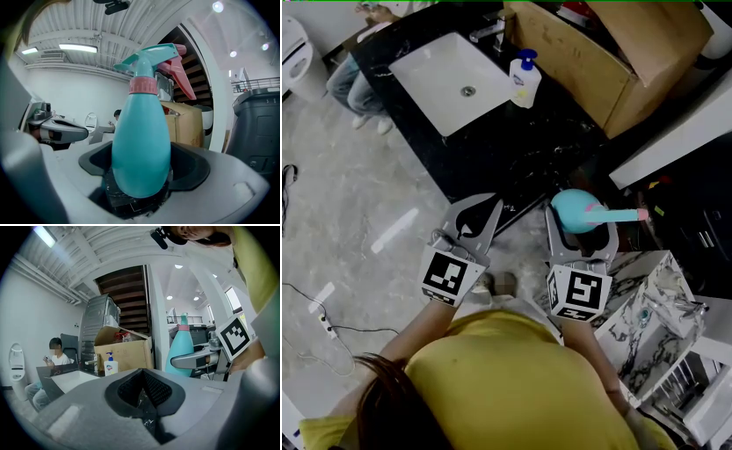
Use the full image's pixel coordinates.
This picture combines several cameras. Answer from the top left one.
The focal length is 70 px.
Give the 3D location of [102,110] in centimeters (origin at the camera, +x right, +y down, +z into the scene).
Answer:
(-143.7, 1.8, 226.7)

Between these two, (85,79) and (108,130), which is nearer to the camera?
(108,130)

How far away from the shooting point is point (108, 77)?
240.4 centimetres

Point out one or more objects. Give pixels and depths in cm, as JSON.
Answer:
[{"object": "bottle", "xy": [141, 144], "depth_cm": 5.0}]

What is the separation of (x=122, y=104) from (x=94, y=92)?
1191mm

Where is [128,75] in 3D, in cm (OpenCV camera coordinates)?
(-48.6, -134.6, 234.5)

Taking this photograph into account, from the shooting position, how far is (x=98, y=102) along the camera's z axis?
2.204m

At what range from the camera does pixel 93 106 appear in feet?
6.962

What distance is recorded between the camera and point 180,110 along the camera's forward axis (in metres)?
0.374

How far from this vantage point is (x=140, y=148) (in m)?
0.049

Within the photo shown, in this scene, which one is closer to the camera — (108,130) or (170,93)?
(108,130)

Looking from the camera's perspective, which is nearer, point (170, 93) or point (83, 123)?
point (170, 93)

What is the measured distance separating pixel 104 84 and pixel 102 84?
0.088m

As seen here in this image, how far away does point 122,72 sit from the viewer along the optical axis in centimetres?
241.2

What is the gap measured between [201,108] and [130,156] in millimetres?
1293

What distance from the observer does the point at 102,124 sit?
223.8 cm

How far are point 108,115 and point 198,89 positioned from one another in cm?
300.6

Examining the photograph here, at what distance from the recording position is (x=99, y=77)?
224.4 cm
